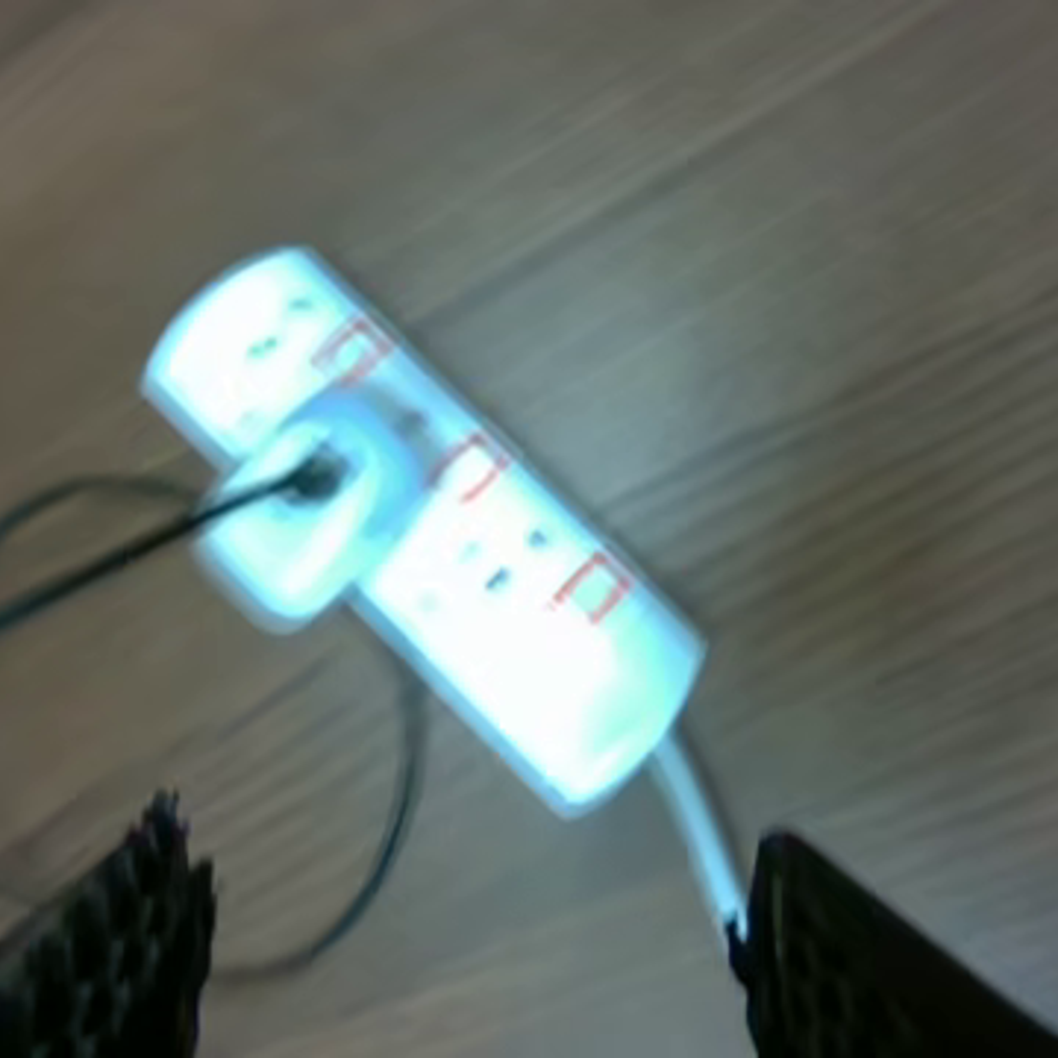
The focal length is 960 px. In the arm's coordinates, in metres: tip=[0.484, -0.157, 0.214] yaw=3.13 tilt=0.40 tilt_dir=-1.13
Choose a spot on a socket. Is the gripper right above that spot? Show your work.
Socket: pixel (515, 606)
Going straight down, the gripper lands at: (614, 593)
Gap right in the image ≈ -0.030 m
Gap up in the image ≈ -0.004 m
Image right, in the arm's axes = (cos(yaw), sin(yaw)) = (cos(3.13), sin(3.13)) = (-1.000, 0.012)
Image up, in the arm's axes = (-sin(yaw), cos(yaw)) = (-0.012, -1.000)
Move = gap right × image right + gap up × image up = -0.030 × (-1.000, 0.012) + (-0.004) × (-0.012, -1.000) = (0.030, 0.004) m
Target = tip + move = (0.484, -0.157) + (0.030, 0.004) = (0.514, -0.153) m
Distance to move = √(0.030² + 0.004²) = 0.030 m
Lined up (within 0.02 m)? 0.030 ≥ 0.02, so no
